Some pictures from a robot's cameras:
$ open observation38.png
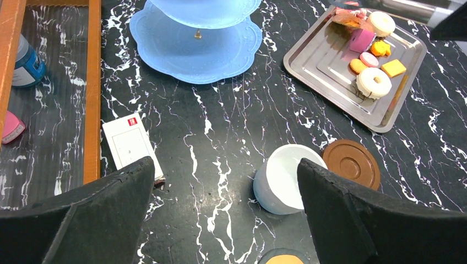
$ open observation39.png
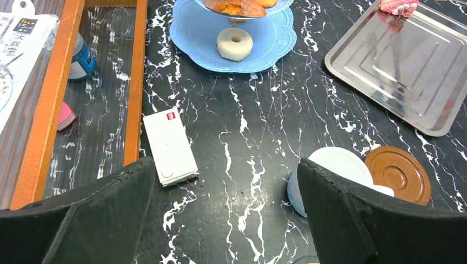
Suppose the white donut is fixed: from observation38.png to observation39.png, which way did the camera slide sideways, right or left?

Right.

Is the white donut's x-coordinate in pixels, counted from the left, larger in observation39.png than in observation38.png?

No.

